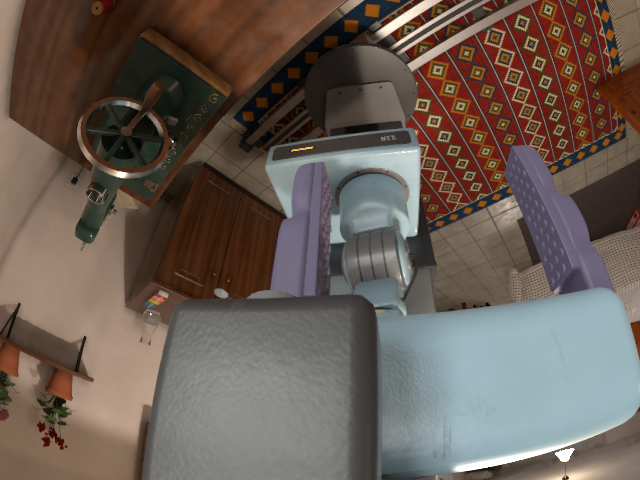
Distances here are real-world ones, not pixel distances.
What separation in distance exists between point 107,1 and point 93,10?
31 millimetres

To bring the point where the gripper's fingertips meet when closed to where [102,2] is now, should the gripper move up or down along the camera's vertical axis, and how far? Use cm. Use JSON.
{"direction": "up", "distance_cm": 40.2}

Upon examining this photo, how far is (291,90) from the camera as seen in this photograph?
50.45 inches

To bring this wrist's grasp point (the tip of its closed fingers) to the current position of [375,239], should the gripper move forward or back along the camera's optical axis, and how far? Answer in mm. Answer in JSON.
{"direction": "forward", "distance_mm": 406}

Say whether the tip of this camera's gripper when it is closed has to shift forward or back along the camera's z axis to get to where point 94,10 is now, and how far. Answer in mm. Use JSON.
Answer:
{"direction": "forward", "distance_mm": 209}

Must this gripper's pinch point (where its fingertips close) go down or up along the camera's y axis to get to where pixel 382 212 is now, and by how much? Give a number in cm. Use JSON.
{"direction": "up", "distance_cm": 2.7}

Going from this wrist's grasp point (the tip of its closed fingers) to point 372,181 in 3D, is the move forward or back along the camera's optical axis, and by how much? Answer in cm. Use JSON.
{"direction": "forward", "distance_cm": 47.1}

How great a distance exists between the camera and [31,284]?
1018 mm

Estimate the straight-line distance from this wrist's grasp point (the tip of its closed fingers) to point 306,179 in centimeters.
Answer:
1.4

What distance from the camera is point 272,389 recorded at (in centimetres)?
3.2

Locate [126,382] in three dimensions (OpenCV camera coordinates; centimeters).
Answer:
(-101.2, 74.5, 123.4)

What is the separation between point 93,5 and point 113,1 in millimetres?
44

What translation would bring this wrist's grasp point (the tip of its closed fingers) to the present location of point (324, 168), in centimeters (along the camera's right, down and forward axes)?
(-0.2, -0.2, -0.6)

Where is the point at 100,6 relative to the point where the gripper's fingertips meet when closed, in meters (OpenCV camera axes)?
(-0.397, -0.393, 0.206)

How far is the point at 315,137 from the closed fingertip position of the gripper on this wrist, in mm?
1428

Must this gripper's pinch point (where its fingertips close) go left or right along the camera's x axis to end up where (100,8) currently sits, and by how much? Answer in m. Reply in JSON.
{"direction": "left", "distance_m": 0.398}

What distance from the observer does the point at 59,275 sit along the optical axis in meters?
1.16

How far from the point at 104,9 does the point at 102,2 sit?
0.02 meters

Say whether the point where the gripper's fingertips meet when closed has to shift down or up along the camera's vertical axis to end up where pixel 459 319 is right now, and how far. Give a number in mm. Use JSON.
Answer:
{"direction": "down", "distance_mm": 40}

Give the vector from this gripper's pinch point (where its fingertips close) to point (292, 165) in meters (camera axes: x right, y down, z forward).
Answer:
(-0.060, -0.127, 0.487)
